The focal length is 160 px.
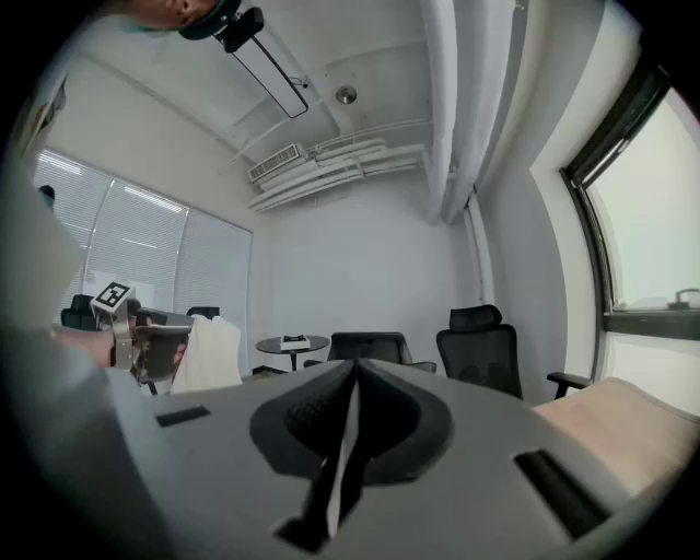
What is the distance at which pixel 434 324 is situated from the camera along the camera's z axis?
171.0 cm

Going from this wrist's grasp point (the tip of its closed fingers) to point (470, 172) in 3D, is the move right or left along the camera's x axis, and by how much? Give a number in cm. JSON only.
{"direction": "right", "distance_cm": 85.4}

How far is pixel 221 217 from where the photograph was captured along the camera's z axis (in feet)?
6.831

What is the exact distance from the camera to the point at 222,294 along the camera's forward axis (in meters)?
2.047

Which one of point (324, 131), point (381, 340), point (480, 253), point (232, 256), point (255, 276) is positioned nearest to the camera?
point (381, 340)

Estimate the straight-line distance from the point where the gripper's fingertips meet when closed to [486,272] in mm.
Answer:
1527

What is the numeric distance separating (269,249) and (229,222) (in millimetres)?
850

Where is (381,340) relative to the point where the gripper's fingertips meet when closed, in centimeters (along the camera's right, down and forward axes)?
(11.2, 20.0, 51.5)

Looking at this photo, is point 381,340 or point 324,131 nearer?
point 381,340

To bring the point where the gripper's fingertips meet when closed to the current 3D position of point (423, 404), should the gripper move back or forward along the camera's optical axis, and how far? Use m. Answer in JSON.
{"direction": "back", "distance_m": 0.052}

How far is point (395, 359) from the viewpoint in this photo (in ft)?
1.905

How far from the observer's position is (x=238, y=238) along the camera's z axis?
7.852ft

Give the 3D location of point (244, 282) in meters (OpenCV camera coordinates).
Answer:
(-1.814, 0.103, 2.427)

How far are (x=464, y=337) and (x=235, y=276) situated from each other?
2959mm

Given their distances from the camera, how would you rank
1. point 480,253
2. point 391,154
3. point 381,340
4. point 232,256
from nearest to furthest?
point 381,340 < point 480,253 < point 391,154 < point 232,256

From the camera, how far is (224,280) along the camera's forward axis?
211.0cm

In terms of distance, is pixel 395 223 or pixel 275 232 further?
pixel 275 232

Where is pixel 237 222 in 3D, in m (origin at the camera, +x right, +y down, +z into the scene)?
(-1.957, -0.906, 2.363)

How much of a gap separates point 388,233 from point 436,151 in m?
1.244

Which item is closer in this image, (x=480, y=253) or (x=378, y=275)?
(x=480, y=253)

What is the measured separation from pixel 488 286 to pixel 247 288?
317.2 cm

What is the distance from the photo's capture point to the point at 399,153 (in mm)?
1623

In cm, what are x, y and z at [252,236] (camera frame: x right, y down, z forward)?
(-182.3, -70.8, 262.4)

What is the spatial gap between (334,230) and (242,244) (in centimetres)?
160.6

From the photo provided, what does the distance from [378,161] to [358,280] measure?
1578 millimetres

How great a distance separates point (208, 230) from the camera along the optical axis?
1904mm

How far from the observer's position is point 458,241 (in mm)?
1741
